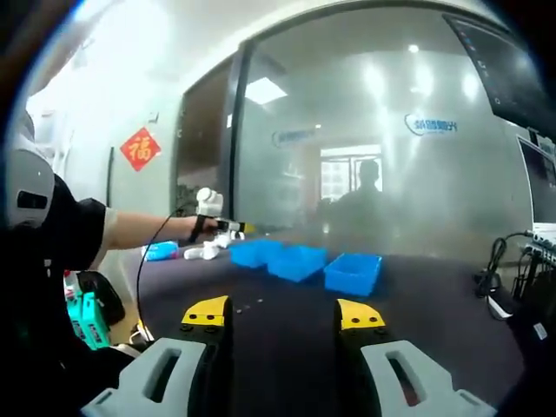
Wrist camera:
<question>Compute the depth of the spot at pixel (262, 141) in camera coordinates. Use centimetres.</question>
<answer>~94.1cm</answer>
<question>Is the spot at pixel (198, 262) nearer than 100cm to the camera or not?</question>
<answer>yes</answer>
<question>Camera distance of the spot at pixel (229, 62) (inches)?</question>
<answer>~44.3in</answer>
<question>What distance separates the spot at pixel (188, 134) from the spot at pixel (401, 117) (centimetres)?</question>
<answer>~171.1cm</answer>
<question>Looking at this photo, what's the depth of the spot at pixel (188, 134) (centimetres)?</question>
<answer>~146.6cm</answer>
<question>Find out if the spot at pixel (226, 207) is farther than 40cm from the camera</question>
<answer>yes</answer>
